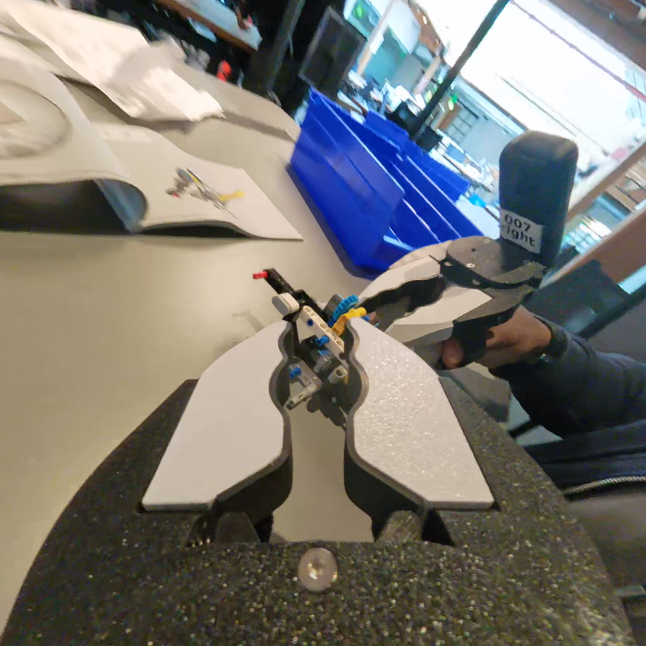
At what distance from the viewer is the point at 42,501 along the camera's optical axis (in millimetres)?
116

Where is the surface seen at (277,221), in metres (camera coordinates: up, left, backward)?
(0.115, 0.052, -0.384)

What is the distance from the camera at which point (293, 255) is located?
355mm

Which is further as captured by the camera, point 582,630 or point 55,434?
point 55,434

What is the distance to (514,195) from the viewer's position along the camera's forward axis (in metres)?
0.247

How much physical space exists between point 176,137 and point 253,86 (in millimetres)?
1657

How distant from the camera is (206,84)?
601mm

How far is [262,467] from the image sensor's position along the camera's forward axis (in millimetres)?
67

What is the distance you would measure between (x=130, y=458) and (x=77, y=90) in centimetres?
42.1

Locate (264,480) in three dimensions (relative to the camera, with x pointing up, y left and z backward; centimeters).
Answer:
(-3.3, 1.2, -6.6)

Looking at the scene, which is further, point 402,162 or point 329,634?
point 402,162

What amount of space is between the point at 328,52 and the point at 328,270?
192.5 cm

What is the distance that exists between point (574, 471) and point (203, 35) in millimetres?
2327

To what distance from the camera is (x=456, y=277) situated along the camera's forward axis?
27.9 centimetres

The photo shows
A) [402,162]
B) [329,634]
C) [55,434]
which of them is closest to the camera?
[329,634]

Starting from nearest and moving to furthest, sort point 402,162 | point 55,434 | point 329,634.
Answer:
point 329,634
point 55,434
point 402,162

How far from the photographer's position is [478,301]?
239 millimetres

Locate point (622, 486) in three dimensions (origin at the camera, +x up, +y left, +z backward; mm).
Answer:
(-103, -187, -197)

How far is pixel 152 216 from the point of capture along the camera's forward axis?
0.817 feet

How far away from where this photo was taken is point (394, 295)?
0.263 metres

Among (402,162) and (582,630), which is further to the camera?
(402,162)

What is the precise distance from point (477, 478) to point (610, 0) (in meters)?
6.621

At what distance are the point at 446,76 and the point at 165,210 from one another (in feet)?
5.322
